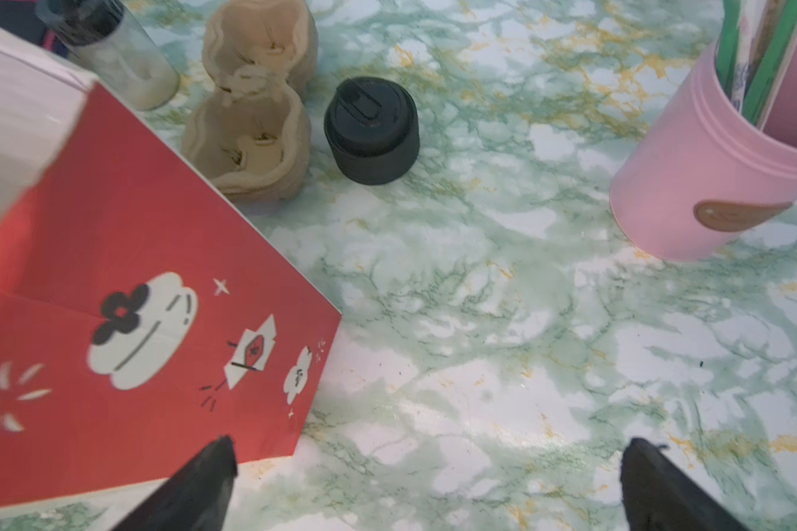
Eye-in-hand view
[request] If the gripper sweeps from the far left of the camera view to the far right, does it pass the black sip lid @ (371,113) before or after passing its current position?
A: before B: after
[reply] A
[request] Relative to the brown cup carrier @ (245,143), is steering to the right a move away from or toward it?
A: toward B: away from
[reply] B
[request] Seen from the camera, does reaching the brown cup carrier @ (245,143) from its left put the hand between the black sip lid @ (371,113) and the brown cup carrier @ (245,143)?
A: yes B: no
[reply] B
